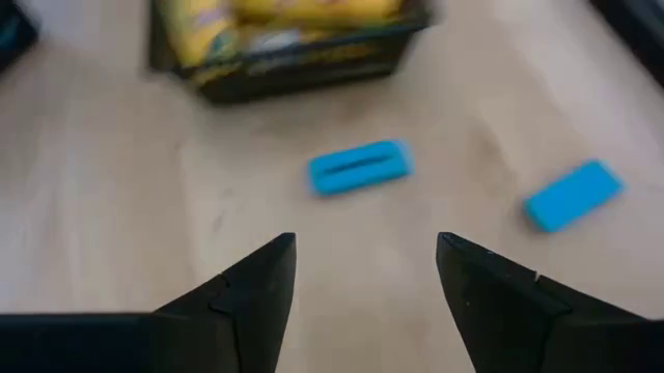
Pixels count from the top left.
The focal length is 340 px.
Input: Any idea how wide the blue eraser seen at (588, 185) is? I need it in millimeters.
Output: 22 millimetres
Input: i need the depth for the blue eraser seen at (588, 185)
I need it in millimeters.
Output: 182 millimetres
